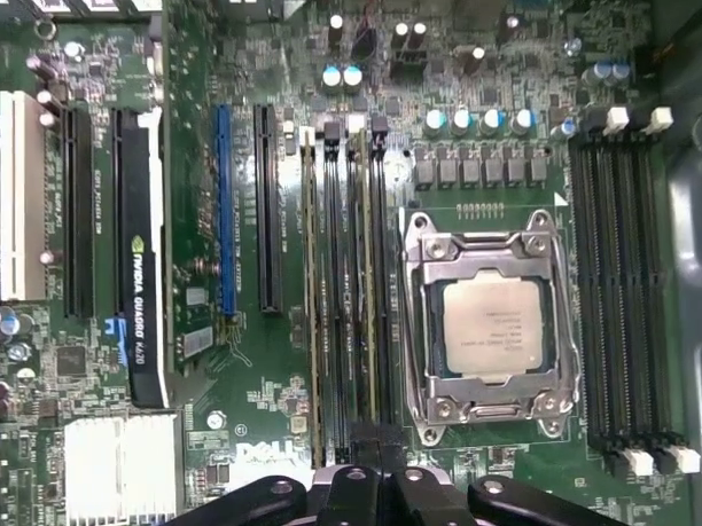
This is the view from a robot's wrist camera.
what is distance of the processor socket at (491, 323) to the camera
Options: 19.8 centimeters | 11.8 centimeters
19.8 centimeters
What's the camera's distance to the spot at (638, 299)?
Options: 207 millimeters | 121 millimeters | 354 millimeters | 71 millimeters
207 millimeters
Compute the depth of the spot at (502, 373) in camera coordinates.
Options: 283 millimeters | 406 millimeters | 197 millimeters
197 millimeters
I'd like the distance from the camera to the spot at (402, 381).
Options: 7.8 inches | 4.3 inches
7.8 inches
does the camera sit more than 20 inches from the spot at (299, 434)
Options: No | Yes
No
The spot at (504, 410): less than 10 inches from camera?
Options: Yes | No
Yes
